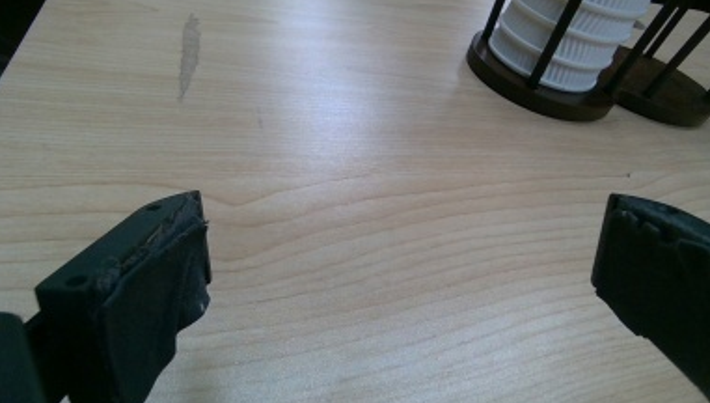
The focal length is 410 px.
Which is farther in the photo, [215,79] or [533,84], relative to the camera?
[533,84]

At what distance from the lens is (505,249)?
16.6 cm

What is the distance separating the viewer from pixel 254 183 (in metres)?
0.161

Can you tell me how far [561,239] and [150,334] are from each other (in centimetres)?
16.7

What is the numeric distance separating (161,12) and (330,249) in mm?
193

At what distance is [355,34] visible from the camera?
0.915ft

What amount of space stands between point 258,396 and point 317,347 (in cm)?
2.1

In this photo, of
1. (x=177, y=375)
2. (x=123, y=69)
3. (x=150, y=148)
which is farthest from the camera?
(x=123, y=69)

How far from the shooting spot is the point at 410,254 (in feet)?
0.501

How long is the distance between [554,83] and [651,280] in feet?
0.706

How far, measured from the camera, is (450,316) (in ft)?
0.452

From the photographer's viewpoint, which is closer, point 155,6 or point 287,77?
point 287,77

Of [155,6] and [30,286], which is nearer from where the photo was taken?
[30,286]

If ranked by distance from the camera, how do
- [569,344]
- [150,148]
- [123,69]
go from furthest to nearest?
[123,69] > [150,148] > [569,344]

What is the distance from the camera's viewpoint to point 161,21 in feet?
0.770

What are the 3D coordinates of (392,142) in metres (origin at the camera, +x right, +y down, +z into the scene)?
(0.018, -0.029, 0.200)

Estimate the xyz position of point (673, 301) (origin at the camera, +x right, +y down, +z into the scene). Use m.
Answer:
(0.055, 0.017, 0.069)

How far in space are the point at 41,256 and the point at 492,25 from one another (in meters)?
0.290

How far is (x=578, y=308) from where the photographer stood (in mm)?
152

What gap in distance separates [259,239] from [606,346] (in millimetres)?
129

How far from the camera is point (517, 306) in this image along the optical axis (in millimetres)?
146

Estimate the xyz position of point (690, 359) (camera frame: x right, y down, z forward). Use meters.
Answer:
(0.057, 0.027, 0.067)

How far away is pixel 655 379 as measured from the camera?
0.137m
